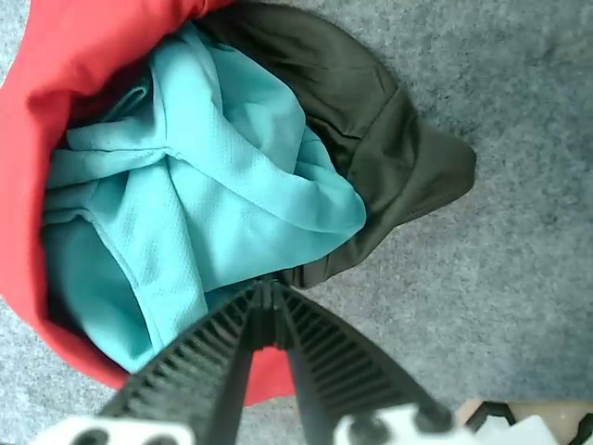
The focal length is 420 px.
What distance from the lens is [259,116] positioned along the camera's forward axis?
189mm

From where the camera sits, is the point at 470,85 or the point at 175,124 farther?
the point at 470,85

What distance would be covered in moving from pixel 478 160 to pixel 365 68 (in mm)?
78

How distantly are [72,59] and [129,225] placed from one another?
0.063m

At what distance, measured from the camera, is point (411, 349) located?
0.249m

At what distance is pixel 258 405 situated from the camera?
0.917ft

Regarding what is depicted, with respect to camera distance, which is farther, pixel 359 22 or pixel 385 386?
pixel 359 22

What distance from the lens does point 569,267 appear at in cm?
22.5

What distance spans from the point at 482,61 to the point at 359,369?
0.625 feet

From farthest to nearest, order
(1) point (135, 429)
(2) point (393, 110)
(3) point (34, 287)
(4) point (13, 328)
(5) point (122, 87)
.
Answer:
1. (4) point (13, 328)
2. (2) point (393, 110)
3. (5) point (122, 87)
4. (3) point (34, 287)
5. (1) point (135, 429)

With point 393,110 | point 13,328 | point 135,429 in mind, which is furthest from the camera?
point 13,328

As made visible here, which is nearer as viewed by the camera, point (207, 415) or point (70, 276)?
point (207, 415)

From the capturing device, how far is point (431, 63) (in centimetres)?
22.3

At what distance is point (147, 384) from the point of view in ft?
0.286

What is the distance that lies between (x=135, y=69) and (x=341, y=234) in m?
0.117

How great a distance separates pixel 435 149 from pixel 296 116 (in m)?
0.070

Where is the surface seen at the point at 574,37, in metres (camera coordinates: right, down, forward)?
(0.139, -0.093, 0.207)

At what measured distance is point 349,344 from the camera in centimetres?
10.0

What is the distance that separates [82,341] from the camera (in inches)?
6.39

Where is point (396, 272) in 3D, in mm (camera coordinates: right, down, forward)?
(59, 28, 245)

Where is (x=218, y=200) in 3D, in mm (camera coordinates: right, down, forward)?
(-31, -9, 167)

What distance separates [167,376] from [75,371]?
0.266 metres

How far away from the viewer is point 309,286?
23.4 centimetres
